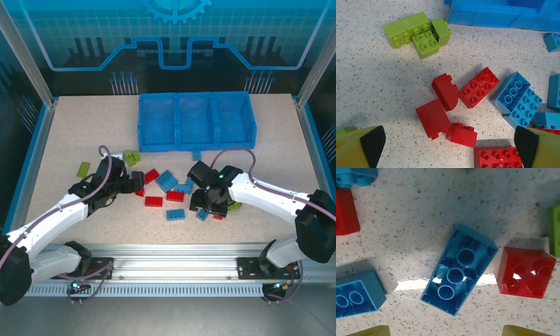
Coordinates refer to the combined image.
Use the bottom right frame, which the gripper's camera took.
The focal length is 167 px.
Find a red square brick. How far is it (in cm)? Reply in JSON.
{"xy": [525, 272], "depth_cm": 11.5}
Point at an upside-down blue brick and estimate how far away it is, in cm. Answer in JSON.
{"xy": [458, 270], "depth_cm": 12.6}
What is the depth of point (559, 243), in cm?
10.2
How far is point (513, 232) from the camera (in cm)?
12.4
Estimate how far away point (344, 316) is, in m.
0.152
